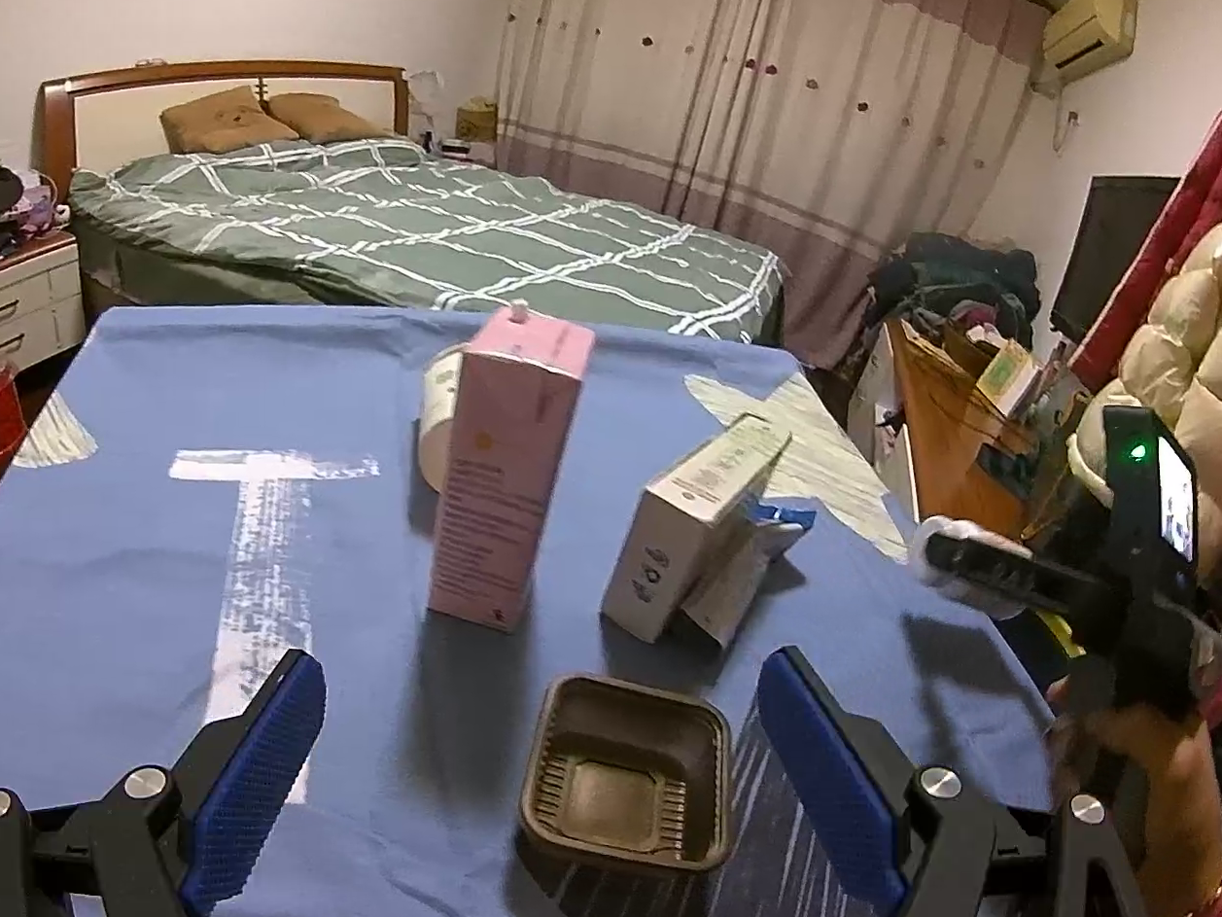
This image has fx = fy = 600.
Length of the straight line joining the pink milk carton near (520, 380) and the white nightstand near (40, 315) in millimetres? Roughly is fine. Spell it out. One thousand nine hundred fifty-three millimetres
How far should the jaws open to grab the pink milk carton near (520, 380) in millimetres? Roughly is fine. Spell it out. Thirty-seven millimetres
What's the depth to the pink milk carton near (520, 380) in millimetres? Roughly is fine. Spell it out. One hundred eighty-three millimetres
